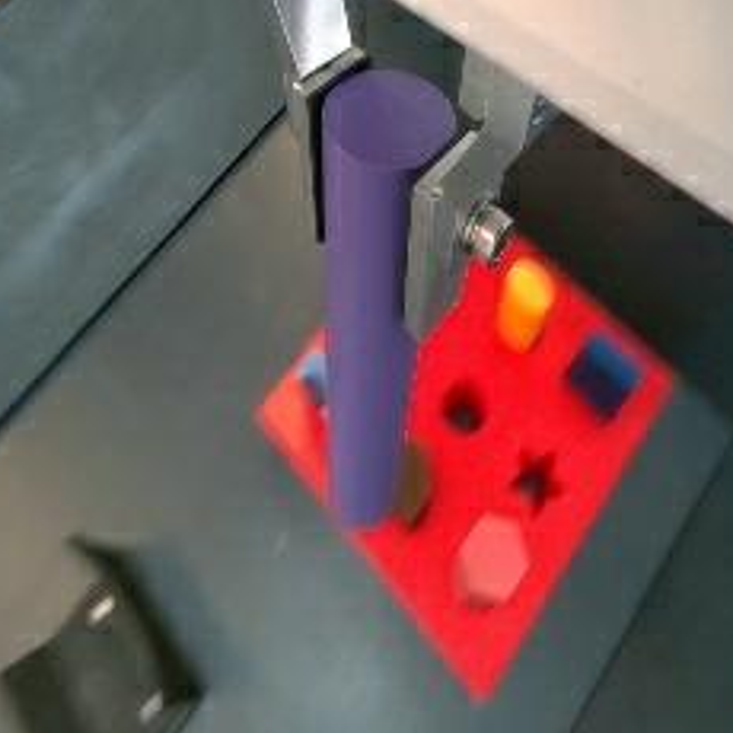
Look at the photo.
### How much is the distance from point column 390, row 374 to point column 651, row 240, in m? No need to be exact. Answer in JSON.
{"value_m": 0.32}

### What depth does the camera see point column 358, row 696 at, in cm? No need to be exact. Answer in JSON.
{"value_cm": 38}

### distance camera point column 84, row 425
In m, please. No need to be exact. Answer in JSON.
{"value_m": 0.47}

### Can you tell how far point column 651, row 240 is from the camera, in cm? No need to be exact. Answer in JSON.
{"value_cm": 39}

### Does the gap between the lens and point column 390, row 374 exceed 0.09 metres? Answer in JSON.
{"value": true}

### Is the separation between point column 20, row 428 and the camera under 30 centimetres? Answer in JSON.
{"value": false}

